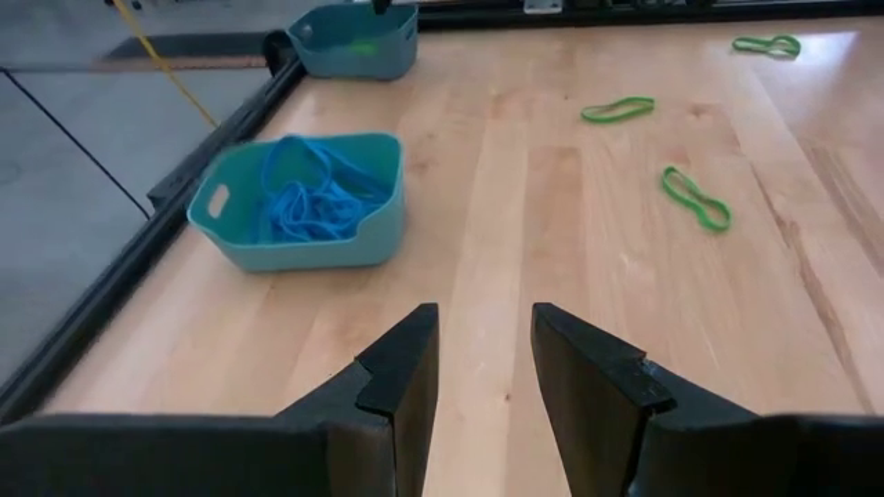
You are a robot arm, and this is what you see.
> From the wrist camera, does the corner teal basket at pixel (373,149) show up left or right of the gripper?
left
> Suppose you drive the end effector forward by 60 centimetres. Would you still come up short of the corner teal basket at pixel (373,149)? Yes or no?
no
